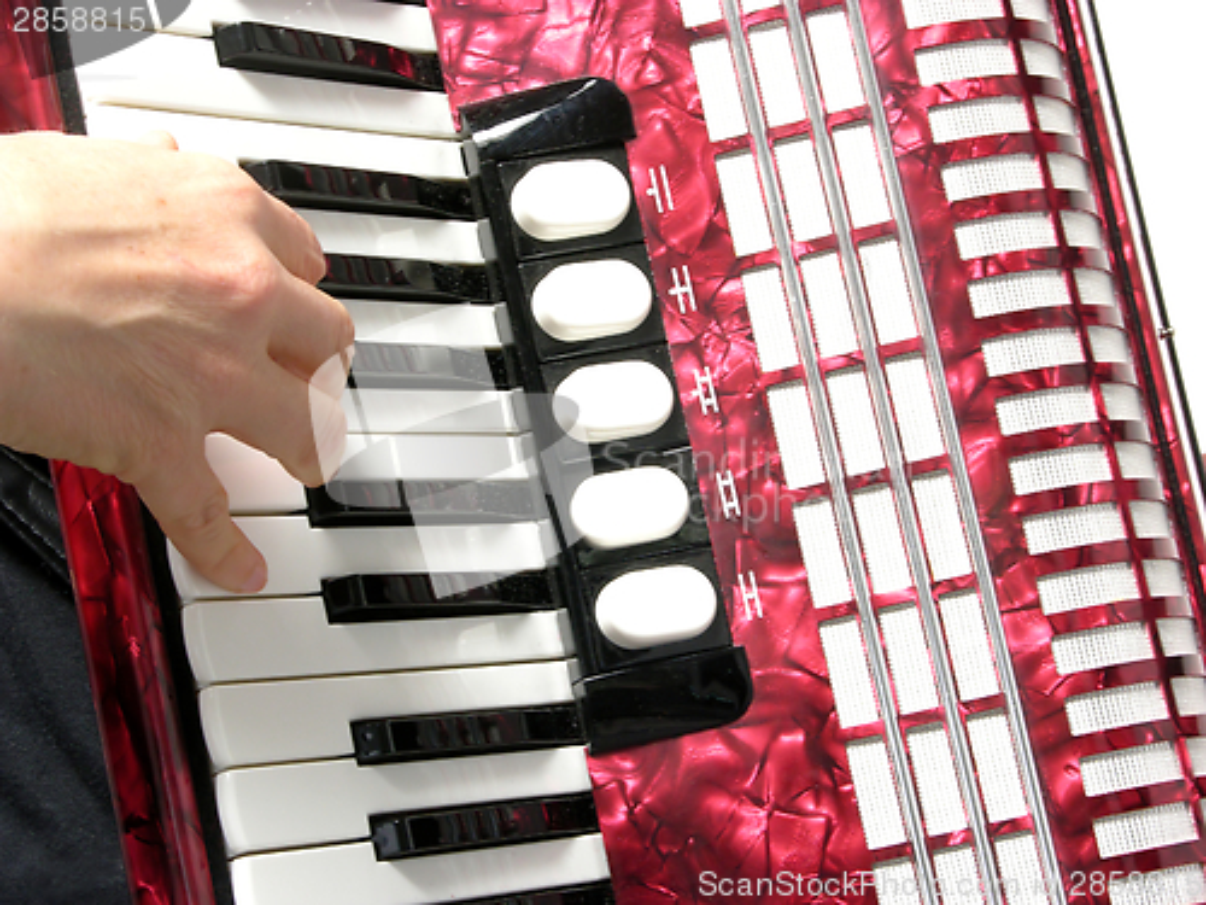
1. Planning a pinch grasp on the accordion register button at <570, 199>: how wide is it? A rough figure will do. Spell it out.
nineteen millimetres
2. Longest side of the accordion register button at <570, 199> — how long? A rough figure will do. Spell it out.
twenty-eight millimetres
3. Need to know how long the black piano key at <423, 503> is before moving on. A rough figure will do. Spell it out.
fifty-five millimetres
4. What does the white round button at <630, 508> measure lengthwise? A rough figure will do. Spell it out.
twenty-eight millimetres
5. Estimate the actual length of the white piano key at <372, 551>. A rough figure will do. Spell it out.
eighty-nine millimetres
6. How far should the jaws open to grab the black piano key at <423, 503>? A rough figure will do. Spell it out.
ten millimetres
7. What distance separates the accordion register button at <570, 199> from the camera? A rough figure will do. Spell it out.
four hundred nine millimetres
